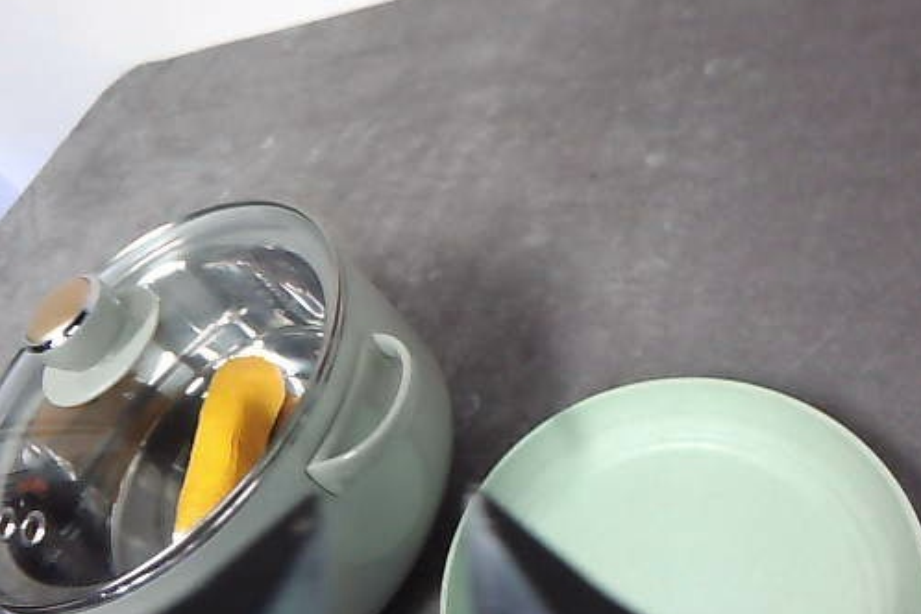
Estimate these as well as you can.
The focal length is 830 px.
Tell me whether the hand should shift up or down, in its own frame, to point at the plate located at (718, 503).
down
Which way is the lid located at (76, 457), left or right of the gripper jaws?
left
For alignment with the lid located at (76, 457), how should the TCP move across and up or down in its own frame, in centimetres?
19.0 to the left, then 16.6 down
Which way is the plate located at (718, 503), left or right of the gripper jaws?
right
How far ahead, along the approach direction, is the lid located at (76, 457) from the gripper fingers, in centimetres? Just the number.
32.5
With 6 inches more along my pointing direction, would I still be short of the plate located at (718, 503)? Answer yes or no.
yes
